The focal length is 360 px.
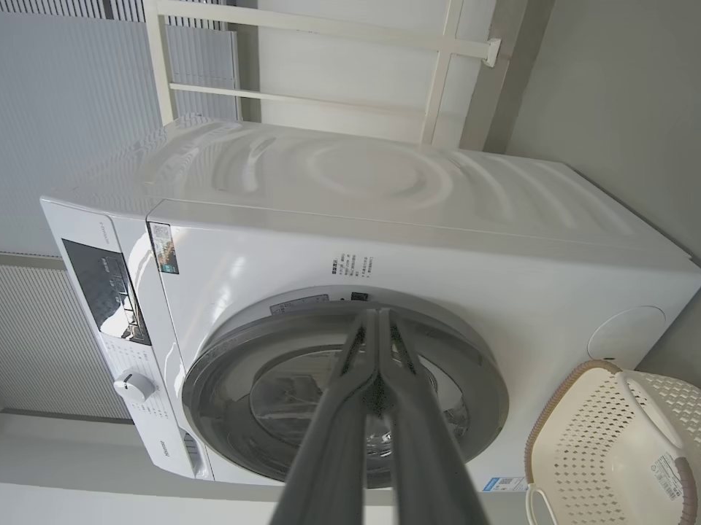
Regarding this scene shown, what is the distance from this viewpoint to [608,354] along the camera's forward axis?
1.549 feet

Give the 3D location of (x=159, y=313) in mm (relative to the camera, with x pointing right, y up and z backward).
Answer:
(-239, -65, -451)

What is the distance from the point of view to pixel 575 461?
1.782ft

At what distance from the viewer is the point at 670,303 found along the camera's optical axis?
426 millimetres

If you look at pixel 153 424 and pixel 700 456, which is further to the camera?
pixel 153 424

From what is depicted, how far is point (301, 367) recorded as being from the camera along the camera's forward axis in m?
0.489

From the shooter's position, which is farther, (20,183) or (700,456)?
(20,183)

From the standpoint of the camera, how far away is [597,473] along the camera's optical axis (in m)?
0.533

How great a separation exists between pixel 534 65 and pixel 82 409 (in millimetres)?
2770

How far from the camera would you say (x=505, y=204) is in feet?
1.695

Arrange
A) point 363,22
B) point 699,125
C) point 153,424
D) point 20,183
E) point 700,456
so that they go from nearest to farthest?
1. point 700,456
2. point 699,125
3. point 153,424
4. point 363,22
5. point 20,183

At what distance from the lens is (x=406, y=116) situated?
1.210m

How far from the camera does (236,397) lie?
1.647 feet

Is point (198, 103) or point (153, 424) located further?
point (198, 103)

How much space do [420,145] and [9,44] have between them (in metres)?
1.388

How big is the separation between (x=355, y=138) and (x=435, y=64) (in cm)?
53.9

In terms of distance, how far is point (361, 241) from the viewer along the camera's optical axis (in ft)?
1.274

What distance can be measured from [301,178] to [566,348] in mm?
435

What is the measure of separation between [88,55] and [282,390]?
4.323 feet

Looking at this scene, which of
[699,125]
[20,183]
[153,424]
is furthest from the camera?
[20,183]

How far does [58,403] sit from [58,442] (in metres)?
0.225

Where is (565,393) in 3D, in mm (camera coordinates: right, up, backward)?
(317, -193, -495)

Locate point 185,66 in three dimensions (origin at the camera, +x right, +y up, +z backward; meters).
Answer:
(-0.520, 0.615, -1.182)
